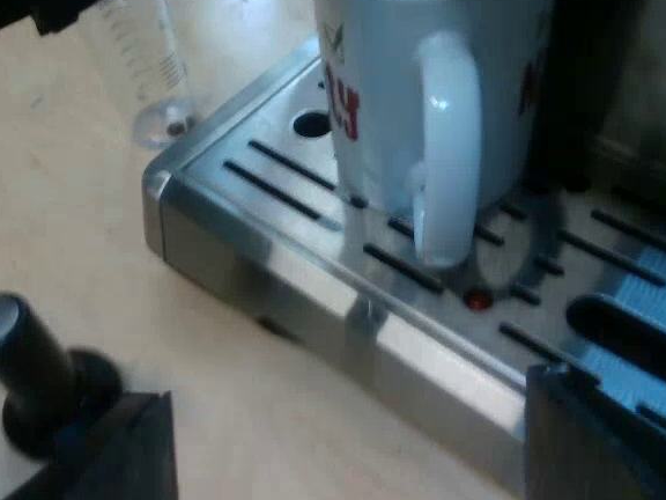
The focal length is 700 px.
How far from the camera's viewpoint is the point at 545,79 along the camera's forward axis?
0.282m

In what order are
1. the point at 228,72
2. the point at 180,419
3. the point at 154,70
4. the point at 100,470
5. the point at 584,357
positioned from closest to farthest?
1. the point at 100,470
2. the point at 584,357
3. the point at 180,419
4. the point at 154,70
5. the point at 228,72

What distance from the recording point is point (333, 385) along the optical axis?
0.294 m

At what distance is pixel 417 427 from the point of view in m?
0.279

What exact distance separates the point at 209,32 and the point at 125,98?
10.8cm

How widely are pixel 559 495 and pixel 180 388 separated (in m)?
0.223

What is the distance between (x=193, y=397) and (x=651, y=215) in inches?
7.68

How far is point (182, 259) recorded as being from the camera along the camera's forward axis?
1.045 ft

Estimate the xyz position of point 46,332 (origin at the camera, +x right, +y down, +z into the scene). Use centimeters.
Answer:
(-10.7, 3.1, 26.5)

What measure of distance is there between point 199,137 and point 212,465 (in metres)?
0.144

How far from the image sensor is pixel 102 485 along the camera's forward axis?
8.6 cm

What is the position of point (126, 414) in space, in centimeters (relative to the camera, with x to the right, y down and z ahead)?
(-3.0, 2.4, 10.3)

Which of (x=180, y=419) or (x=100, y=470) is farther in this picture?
(x=180, y=419)

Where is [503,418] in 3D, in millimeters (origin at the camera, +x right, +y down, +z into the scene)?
(55, 54, 225)

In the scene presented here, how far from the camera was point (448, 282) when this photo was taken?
25.4cm

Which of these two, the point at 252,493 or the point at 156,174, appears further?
the point at 156,174

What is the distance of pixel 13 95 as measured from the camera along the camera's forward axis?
0.445m

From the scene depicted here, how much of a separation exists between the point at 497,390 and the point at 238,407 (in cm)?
11.5

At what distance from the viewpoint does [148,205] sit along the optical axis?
1.027 ft

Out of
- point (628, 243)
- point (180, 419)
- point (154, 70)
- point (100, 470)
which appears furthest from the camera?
point (154, 70)

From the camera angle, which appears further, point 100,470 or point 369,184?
point 369,184

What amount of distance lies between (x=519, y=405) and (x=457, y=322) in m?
0.035

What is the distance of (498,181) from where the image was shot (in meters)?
0.269
